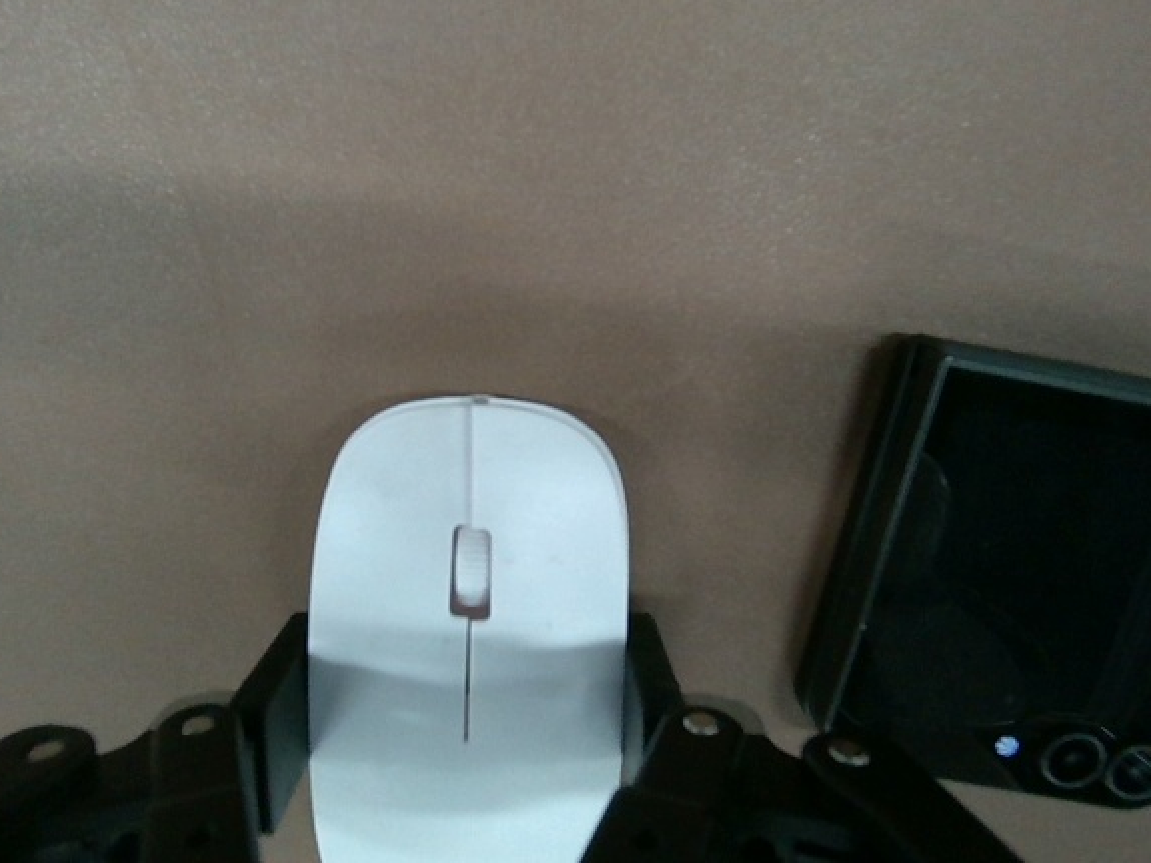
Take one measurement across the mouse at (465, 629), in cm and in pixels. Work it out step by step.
Real span ≈ 5.5 cm
Edge pixels: (310, 629), (626, 629)
Span in the image = 626 - 310 = 316 px
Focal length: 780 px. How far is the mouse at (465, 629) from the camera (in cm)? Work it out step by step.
Depth = focal length × real span / span in the image = 780 × 5.5 / 316 = 13.6 cm
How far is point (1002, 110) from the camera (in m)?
0.135
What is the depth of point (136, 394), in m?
0.144
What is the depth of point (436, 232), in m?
0.138
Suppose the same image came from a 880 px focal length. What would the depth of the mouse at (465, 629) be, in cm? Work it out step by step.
Depth = focal length × real span / span in the image = 880 × 5.5 / 316 = 15.3 cm
